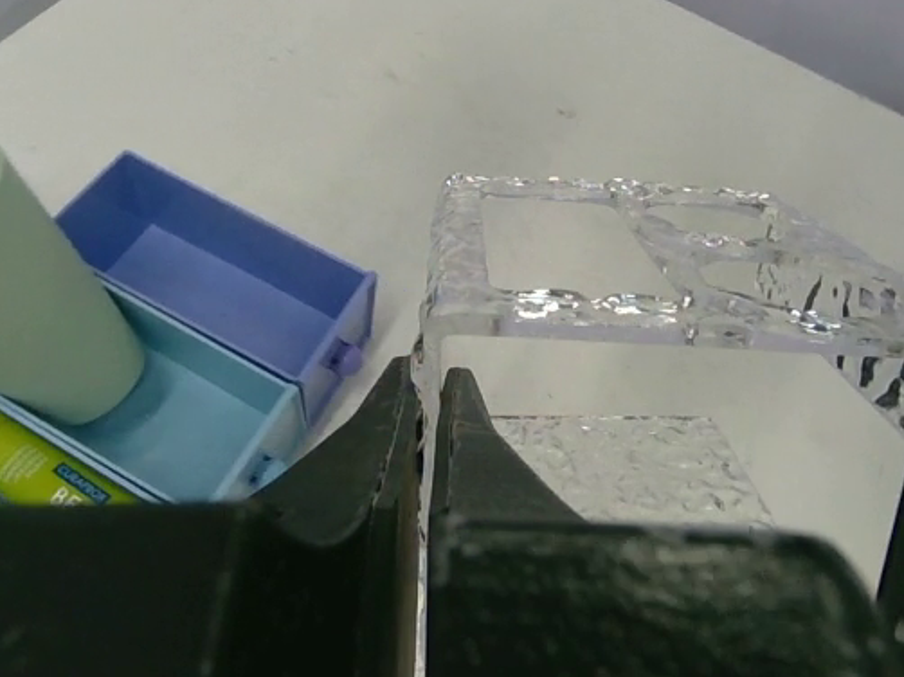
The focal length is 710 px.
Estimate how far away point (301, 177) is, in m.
0.495
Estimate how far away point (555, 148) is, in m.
0.538
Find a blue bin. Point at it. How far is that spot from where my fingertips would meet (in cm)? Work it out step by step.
Where the fingertips would meet: pixel (433, 381), depth ≈ 14.9 cm
Blue bin: pixel (242, 281), depth ≈ 44.6 cm
Forward = object depth - fingertip depth = 44.6 - 14.9 = 29.7 cm
Right of the fingertips ≈ -13.1 cm
Down from the fingertips ≈ -2.8 cm
Total distance = √(forward² + right² + down²) = √(29.7² + (-13.1)² + (-2.8)²) = 32.6 cm
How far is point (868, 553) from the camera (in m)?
0.423
